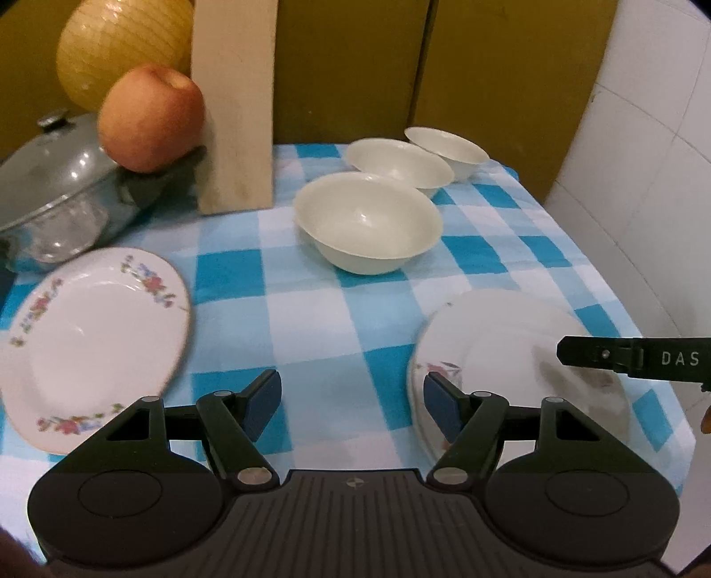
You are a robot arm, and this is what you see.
Range to the spot at (462,462)?
A: 6.7 centimetres
B: 3.3 centimetres
C: 4.7 centimetres
A
The spot at (347,206) is further than the spot at (198,123) by how much?
A: 8.7 centimetres
B: 5.6 centimetres
C: 13.4 centimetres
A
what depth is the spot at (329,87) at
A: 36.8 centimetres
B: 17.7 centimetres
A
